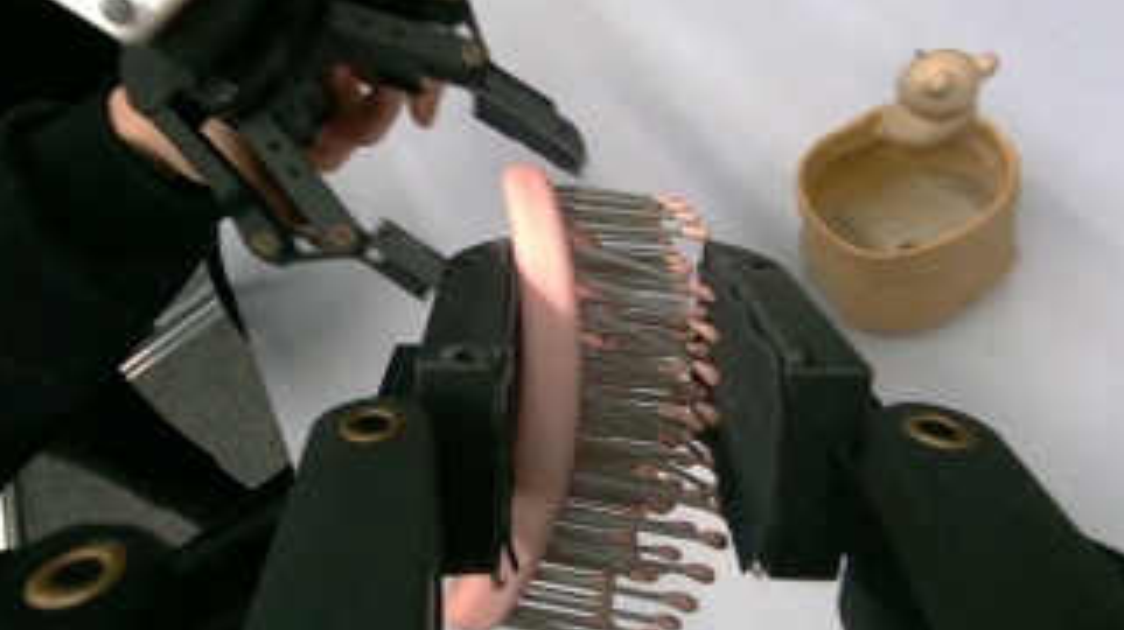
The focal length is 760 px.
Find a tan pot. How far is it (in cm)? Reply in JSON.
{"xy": [905, 211], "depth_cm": 32.5}
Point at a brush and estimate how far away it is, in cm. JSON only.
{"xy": [611, 460], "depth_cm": 9.6}
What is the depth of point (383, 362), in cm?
42.0
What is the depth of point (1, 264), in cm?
32.0
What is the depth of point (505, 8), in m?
0.519
